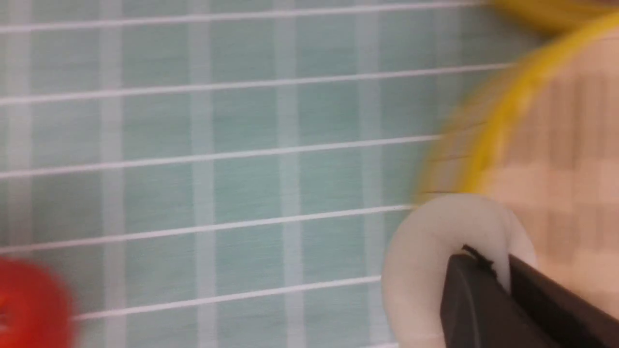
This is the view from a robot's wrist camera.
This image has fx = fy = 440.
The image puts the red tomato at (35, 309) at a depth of 18.3 centimeters.
